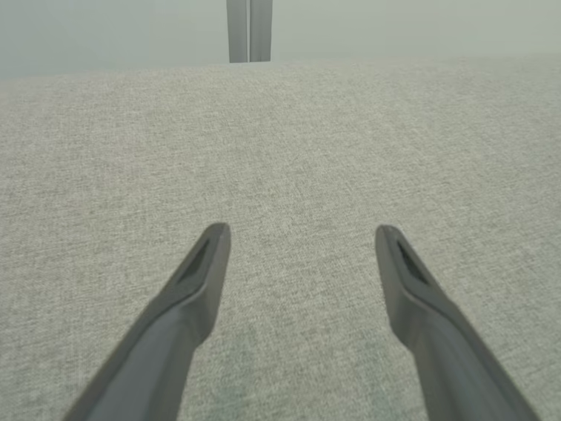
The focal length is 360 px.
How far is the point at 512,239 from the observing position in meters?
0.17

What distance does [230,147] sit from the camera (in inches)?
8.66

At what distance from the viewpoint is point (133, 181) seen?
0.628ft

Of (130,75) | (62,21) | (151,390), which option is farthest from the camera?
(62,21)

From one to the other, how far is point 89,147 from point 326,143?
0.470 ft

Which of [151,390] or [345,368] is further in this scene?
[345,368]

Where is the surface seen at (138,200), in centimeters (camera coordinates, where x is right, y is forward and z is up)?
(-7.0, 18.1, 0.5)

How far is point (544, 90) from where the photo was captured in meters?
0.33

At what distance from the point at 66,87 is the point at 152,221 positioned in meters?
0.18

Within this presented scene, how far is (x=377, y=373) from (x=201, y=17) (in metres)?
0.62

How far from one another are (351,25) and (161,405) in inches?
28.85

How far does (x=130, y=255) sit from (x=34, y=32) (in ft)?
1.85

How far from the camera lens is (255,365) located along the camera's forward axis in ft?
0.41

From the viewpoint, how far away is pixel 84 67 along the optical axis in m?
0.58

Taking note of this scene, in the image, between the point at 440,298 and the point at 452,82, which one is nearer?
the point at 440,298

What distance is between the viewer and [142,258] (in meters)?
0.15

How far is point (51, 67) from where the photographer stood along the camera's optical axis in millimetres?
570

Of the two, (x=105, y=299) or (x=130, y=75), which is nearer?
(x=105, y=299)

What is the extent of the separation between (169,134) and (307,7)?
517 mm

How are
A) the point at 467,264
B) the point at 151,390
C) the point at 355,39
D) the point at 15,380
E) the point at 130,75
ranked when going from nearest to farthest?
the point at 151,390 → the point at 15,380 → the point at 467,264 → the point at 130,75 → the point at 355,39

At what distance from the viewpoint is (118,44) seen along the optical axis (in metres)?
0.58

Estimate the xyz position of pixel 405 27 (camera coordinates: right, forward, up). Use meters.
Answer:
(0.246, 0.700, 0.363)

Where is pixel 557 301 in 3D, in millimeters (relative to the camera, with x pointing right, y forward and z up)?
(122, 151, -40)
